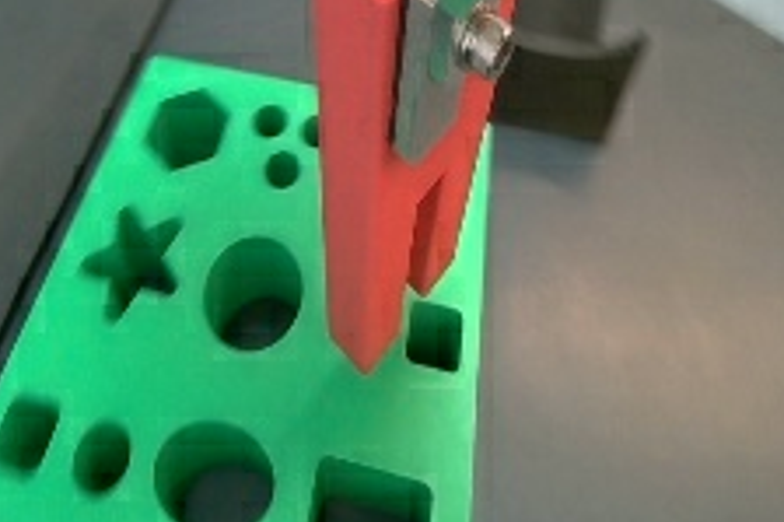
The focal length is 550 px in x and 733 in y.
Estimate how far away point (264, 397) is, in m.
0.266
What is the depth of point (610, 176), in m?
0.389
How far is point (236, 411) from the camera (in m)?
0.262
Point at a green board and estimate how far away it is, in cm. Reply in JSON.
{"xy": [173, 411], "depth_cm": 26.2}
